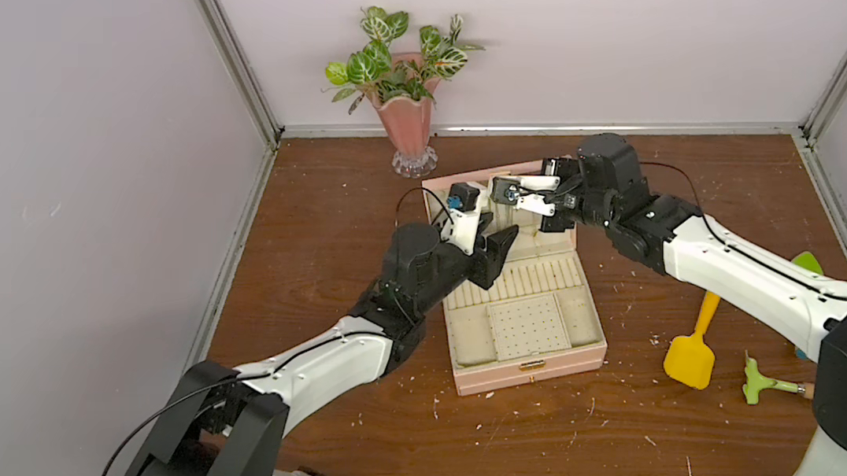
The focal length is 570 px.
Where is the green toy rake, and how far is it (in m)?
(751, 392), 0.865 m
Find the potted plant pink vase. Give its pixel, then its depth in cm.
(401, 86), 103.4 cm
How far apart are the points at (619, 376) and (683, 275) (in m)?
0.357
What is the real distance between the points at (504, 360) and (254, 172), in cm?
73.7
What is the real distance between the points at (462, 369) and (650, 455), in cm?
29.9
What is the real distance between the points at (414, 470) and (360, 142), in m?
0.671
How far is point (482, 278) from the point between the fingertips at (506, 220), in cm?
10.7
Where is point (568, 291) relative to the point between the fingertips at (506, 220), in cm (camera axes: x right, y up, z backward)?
9.9, -11.8, -6.7
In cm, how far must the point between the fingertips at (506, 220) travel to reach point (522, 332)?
17.3
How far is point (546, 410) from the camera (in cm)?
86.0
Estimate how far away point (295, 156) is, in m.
1.213
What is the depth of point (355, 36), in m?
0.987
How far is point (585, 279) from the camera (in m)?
0.916
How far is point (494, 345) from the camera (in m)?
0.848
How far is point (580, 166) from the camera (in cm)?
67.1
